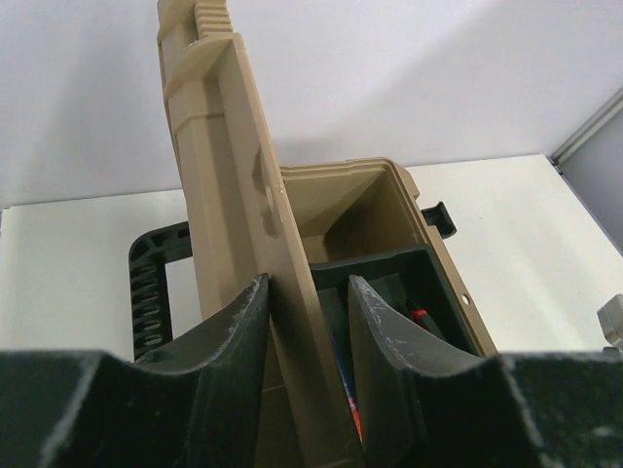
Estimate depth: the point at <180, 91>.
0.198 m from the camera.
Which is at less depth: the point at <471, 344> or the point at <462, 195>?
The point at <471, 344> sits closer.
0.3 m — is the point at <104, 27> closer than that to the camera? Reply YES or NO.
NO
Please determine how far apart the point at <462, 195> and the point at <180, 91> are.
It's about 0.692 m.
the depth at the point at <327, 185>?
Its depth is about 0.520 m.
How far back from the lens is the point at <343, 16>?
Estimated at 0.457 m.
